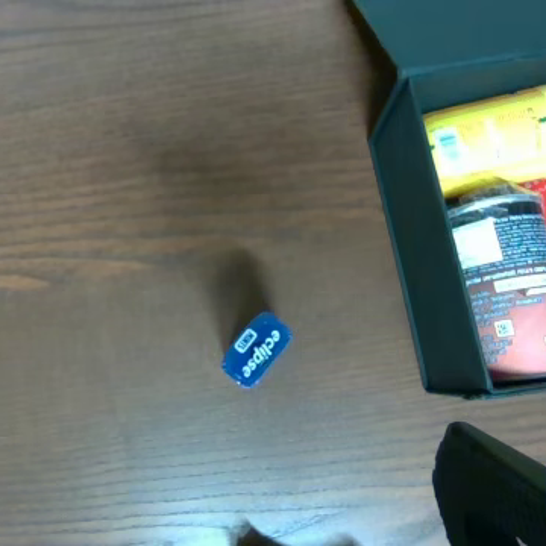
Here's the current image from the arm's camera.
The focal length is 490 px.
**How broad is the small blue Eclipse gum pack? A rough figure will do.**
Around 2 cm.

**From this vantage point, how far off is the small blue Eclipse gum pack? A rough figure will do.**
Around 26 cm.

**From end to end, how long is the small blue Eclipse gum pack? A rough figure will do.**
Around 4 cm.

